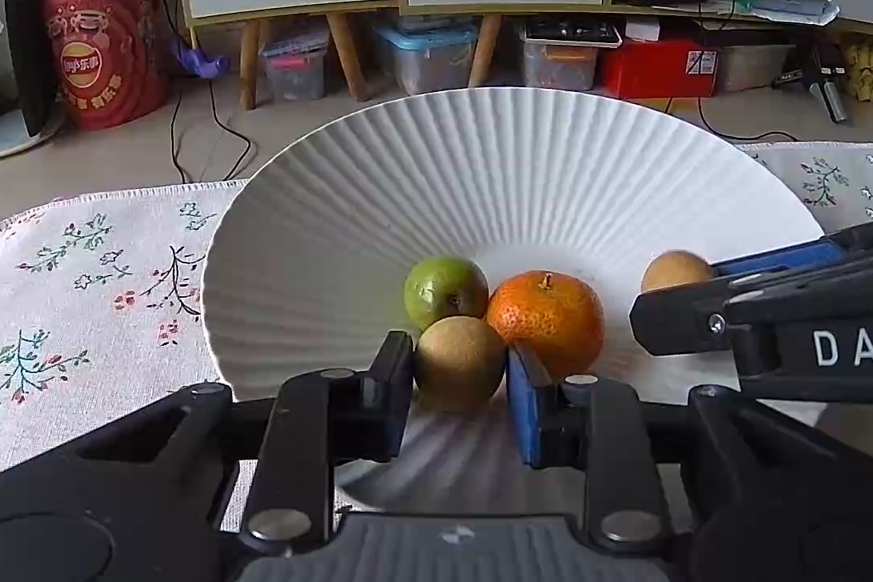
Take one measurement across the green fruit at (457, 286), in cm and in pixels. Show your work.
Real span ~ 2.7 cm
Edge pixels: (402, 299), (487, 280)
Span in the image = sqrt((487 - 402)**2 + (299 - 280)**2) = 87 px
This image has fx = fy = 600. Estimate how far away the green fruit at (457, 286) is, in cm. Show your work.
Depth = focal length * real span / span in the image = 600 * 2.7 / 87 = 18.6 cm
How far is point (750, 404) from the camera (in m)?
0.091
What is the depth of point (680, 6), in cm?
102.6
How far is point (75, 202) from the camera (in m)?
0.271
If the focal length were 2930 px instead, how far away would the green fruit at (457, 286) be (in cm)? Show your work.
Depth = focal length * real span / span in the image = 2930 * 2.7 / 87 = 90.9 cm
